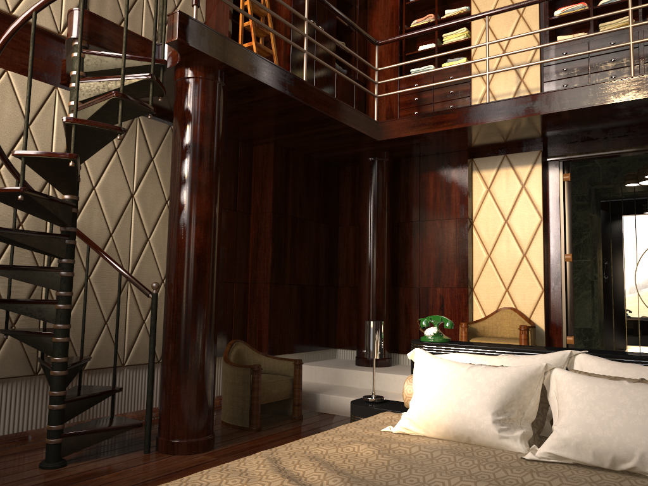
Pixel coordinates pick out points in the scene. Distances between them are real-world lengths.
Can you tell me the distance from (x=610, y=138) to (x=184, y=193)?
3.44 meters

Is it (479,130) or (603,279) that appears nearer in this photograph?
(479,130)

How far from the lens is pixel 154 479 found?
2649mm

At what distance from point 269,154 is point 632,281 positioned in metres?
4.05

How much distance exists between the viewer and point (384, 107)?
5664 mm

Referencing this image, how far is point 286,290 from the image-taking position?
4.93 meters

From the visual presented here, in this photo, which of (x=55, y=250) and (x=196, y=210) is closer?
(x=55, y=250)

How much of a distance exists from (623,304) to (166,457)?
5007 mm

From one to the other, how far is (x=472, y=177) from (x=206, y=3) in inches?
107

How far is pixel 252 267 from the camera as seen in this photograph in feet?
16.0

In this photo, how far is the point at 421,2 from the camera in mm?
5696

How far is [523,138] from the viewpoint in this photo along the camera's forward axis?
4.59 metres

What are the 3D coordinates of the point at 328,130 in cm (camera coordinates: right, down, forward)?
(4, -90, 448)

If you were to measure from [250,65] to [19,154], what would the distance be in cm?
147

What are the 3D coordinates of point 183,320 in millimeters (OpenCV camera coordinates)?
(-786, 433, 3134)

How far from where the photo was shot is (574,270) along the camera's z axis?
5.96 meters

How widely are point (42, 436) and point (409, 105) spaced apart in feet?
13.7

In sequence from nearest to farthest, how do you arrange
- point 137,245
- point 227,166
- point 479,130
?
point 137,245 → point 479,130 → point 227,166

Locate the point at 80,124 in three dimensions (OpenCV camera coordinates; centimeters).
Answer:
(-113, -55, 259)

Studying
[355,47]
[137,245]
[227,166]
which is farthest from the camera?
[355,47]

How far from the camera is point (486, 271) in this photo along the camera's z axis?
4.87 meters

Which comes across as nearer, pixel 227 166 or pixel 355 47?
pixel 227 166

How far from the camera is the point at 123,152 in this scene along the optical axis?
388cm
